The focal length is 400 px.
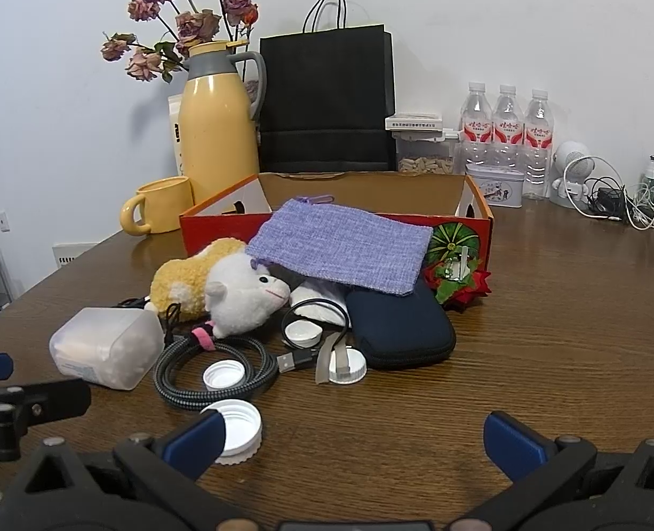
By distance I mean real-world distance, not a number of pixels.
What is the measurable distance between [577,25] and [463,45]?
0.252 meters

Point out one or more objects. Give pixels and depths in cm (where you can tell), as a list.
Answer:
- purple woven bag (345, 247): 33.4 cm
- coiled braided cable (180, 372)
- open red cardboard box (228, 226): 40.7 cm
- dark blue pouch (398, 327): 27.0 cm
- yellow-and-white plush sheep (228, 290): 27.8 cm

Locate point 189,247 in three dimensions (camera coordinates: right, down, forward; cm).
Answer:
(-15.5, -2.4, 43.0)

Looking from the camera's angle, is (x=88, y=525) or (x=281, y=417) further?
(x=281, y=417)

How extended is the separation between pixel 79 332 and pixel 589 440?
1.229 feet

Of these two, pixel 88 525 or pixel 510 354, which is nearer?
pixel 88 525

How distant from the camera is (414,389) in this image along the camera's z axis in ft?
0.815

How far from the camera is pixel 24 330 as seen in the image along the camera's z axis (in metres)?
0.362

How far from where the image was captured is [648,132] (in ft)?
1.977

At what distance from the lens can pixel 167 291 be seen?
32.3 cm

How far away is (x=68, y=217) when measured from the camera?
3.803ft

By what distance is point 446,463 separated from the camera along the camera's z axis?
0.189 metres

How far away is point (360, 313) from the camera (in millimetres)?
286

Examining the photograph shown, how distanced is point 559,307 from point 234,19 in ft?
2.264

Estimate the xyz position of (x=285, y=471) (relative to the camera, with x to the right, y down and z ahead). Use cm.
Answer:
(-2.4, 11.1, 19.5)

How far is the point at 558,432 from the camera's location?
19.7 centimetres

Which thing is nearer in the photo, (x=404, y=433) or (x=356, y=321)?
(x=404, y=433)

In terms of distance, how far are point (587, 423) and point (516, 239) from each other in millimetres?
350
